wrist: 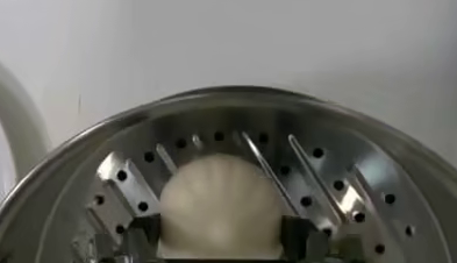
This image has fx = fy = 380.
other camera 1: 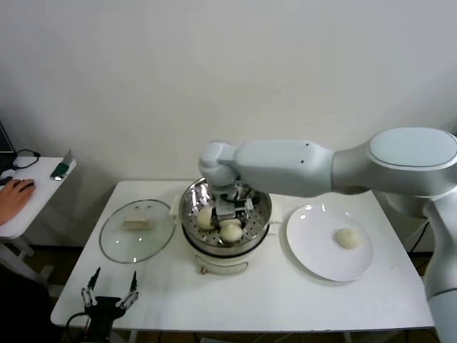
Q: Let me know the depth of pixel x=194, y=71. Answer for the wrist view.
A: 38.3 cm
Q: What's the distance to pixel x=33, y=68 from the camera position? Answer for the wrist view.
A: 38.4 cm
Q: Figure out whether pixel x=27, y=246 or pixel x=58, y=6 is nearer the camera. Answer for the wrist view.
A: Pixel x=27, y=246
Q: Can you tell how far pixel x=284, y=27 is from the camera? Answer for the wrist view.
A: 37.7 cm
